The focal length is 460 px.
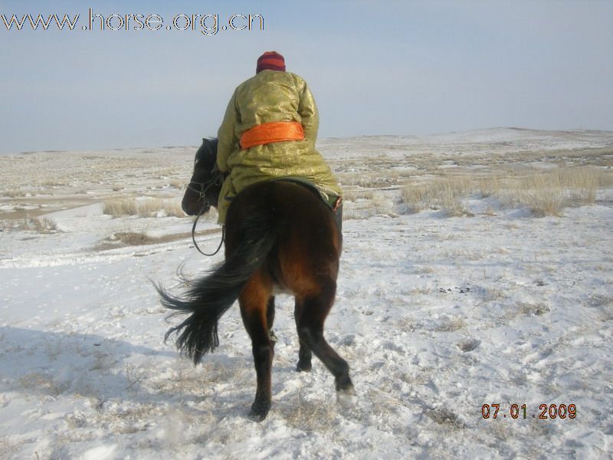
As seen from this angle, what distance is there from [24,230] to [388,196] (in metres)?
11.0

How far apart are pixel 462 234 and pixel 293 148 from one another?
591 centimetres

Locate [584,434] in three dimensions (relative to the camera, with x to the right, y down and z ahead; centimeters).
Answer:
(146, 107, 242)

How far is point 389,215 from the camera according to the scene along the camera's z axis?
37.9 feet

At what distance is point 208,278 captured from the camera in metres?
2.78

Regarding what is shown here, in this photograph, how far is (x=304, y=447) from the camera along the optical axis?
96.9 inches

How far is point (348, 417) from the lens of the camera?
2.76 m

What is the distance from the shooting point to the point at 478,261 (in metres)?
6.12

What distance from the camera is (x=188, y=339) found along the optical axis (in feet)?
9.72

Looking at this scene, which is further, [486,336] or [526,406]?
[486,336]

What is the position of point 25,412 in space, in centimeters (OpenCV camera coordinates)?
(-181, 118, 297)

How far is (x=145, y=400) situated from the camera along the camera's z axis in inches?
124

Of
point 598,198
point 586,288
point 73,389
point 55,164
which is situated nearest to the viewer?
point 73,389

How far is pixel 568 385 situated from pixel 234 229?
2315 millimetres

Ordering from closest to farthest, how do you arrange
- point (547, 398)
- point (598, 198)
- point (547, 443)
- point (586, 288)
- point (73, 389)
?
1. point (547, 443)
2. point (547, 398)
3. point (73, 389)
4. point (586, 288)
5. point (598, 198)

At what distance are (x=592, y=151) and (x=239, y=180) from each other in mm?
47001

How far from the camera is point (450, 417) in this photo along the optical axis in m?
2.70

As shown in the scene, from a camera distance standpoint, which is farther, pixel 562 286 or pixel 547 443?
pixel 562 286

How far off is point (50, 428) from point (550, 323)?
376 centimetres

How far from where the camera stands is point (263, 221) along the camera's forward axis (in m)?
2.69

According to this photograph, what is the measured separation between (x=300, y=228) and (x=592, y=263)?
451cm

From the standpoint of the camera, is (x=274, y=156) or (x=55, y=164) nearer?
(x=274, y=156)

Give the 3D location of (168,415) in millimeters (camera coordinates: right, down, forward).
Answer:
(-853, 1153, 2861)
